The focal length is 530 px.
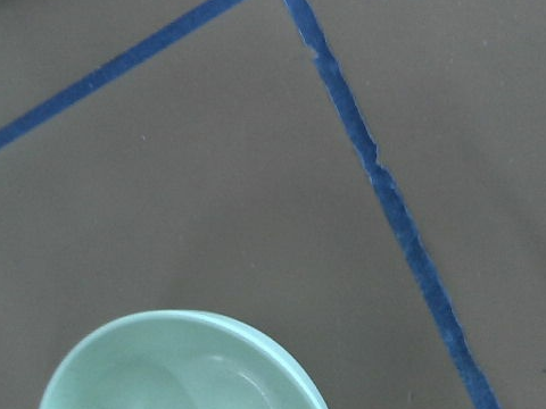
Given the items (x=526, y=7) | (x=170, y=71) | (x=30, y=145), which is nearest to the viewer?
(x=526, y=7)

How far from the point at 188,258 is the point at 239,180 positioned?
0.048m

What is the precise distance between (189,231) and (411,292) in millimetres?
110

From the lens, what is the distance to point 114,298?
0.276 m

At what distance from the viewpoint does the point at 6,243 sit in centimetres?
29.1

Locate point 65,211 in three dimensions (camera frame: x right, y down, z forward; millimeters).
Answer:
(-113, 4, 281)

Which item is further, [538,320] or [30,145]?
[30,145]

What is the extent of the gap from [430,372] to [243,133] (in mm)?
139

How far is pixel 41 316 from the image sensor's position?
0.287 meters

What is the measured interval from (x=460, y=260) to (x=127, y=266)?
0.533 feet

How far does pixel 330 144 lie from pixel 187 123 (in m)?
0.073

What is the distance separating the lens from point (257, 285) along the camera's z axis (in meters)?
0.257

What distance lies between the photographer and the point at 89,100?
0.275m

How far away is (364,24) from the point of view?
240mm

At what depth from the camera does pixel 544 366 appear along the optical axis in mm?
228

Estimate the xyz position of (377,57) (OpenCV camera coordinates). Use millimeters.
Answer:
(47, -67, 239)

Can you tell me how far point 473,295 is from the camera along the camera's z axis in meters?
0.233

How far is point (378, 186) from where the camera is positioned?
0.792ft

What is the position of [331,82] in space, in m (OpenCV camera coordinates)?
(0.027, -0.057, 0.245)

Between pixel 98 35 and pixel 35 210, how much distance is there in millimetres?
102

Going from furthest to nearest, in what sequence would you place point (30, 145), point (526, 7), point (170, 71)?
point (30, 145)
point (170, 71)
point (526, 7)

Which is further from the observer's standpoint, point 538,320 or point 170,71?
point 170,71

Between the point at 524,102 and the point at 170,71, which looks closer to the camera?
the point at 524,102
